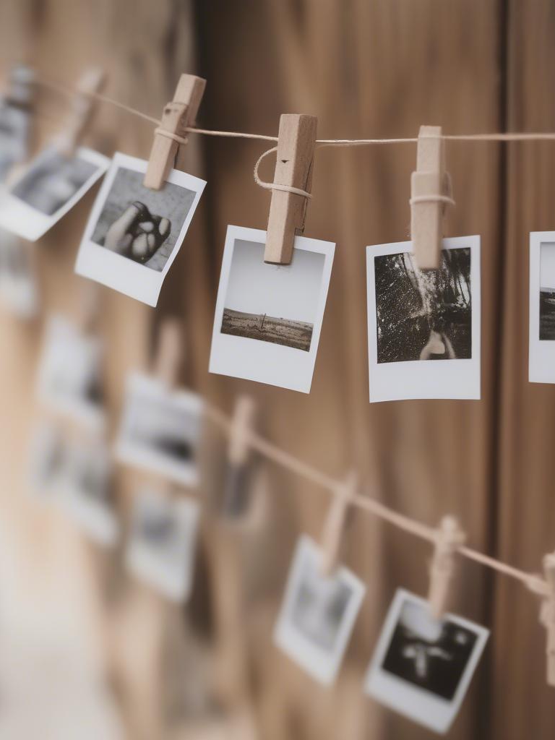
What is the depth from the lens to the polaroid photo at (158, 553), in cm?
102.0
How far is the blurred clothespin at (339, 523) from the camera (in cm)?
75.8
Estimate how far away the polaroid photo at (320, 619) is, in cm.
86.4
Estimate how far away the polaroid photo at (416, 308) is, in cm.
60.0
